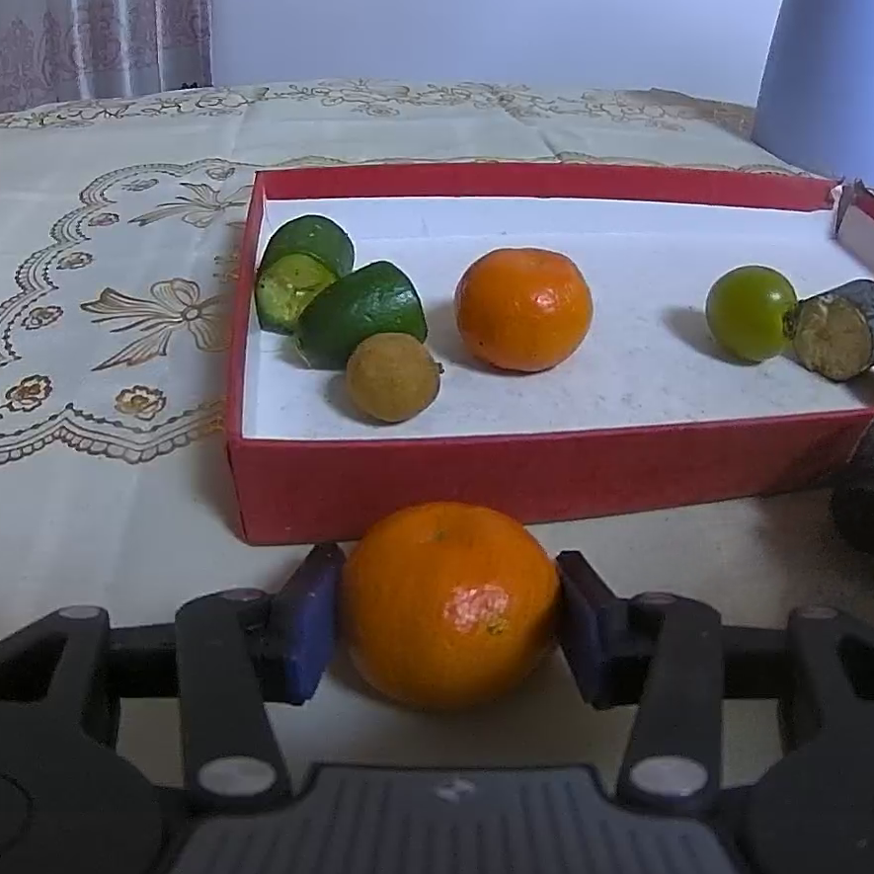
Query: Reading the image from its right edge, does the orange mandarin near (446, 601) come later than the pale blue kettle?
Result: Yes
Query: If the pale blue kettle were moved to exactly where the orange mandarin near (446, 601) is, would it look bigger in the photo?
Result: Yes
Query: To push the pale blue kettle away from the orange mandarin near (446, 601), should I put my hand on the right or left side of the pale blue kettle, as seen from the camera?
Result: Left
Query: If the true camera distance of the pale blue kettle were mistakenly recorded as the distance of the orange mandarin near (446, 601), would the recorded value for the orange mandarin near (446, 601) be too high or too low?
Result: Too high
